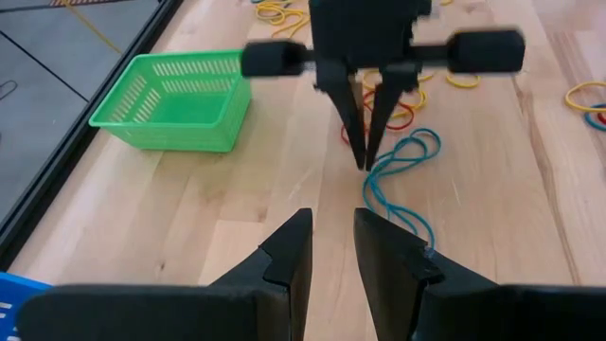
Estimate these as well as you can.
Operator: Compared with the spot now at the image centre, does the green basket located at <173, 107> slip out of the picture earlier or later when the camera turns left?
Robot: later
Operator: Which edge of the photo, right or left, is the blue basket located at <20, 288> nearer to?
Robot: left
